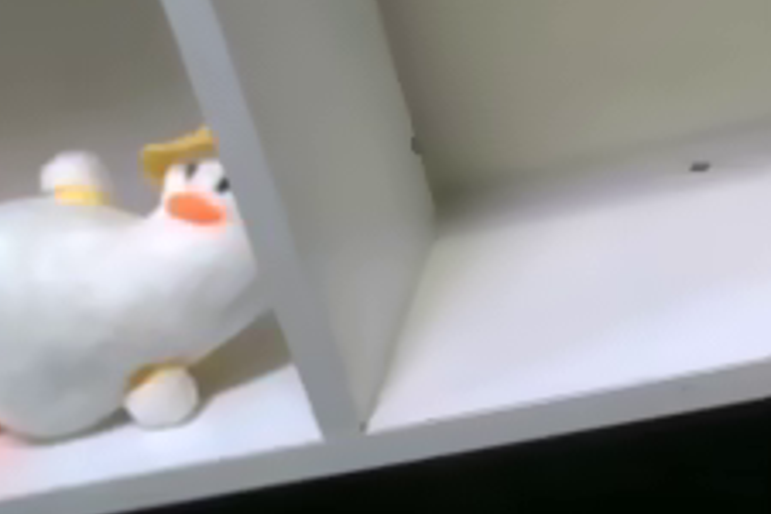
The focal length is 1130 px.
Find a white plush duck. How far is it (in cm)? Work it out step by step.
Location: (87, 296)
Edges: (8, 204), (52, 437)
Size in pixels = sqrt((52 - 8)**2 + (437 - 204)**2) = 237 px
True size ~ 7.4 cm
Depth = focal length * true size / size in pixels = 1130 * 7.4 / 237 = 35.3 cm
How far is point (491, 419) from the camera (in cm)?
31.4
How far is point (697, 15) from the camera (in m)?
0.468
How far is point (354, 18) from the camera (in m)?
0.403
